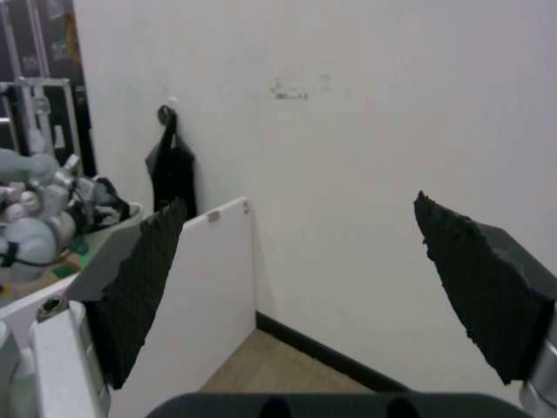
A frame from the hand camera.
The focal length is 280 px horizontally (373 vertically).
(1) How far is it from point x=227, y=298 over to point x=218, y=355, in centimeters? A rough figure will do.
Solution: around 14cm
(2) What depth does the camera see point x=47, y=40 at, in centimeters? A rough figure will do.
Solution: around 194cm
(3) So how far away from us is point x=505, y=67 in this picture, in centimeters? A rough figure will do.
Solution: around 54cm
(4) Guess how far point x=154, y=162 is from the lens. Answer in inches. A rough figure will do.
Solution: around 43in
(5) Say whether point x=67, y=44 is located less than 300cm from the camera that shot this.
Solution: yes
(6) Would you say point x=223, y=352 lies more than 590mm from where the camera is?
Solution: yes
